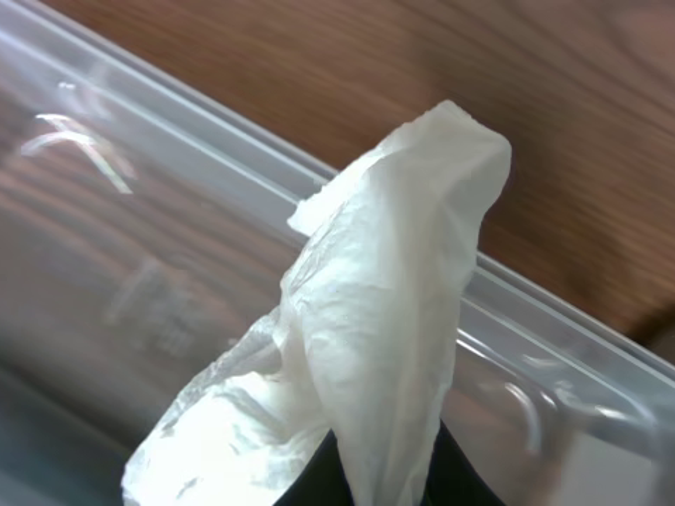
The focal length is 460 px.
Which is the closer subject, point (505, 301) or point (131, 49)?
point (505, 301)

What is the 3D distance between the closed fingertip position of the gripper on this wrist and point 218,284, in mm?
144

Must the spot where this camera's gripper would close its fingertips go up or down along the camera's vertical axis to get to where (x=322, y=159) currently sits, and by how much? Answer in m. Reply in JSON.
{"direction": "up", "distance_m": 0.082}

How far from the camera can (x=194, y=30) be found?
257mm

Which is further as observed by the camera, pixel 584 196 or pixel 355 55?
pixel 355 55

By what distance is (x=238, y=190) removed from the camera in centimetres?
23.3

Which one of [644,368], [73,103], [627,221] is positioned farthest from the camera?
[73,103]

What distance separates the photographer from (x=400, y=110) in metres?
0.243

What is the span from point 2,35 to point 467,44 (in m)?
0.248

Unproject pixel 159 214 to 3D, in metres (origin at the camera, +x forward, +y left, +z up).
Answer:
(0.232, 0.086, 0.019)

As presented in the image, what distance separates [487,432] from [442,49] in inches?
7.96

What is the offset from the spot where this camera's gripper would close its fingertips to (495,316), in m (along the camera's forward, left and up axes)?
(0.120, -0.068, 0.003)

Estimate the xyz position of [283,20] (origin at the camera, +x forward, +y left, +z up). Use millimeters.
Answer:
(257, 29, 129)

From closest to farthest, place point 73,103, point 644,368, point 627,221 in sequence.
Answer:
point 644,368, point 627,221, point 73,103

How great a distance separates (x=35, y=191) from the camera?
0.775 ft

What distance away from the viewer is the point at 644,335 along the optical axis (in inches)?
8.30

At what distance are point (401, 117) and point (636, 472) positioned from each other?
0.674 ft

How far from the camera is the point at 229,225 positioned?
0.229 m

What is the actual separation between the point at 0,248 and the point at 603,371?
29.2cm

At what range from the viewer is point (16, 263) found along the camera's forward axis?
229mm

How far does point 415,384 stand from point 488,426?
14.1 cm

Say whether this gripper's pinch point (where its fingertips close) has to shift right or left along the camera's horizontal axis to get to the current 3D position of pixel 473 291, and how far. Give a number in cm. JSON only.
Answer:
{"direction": "right", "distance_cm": 5.8}

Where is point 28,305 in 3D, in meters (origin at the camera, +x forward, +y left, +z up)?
(0.224, 0.141, -0.024)

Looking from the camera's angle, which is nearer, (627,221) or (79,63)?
(627,221)

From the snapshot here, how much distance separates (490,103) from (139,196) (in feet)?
0.616

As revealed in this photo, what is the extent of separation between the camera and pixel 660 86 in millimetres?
241

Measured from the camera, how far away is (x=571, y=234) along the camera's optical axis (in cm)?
22.5
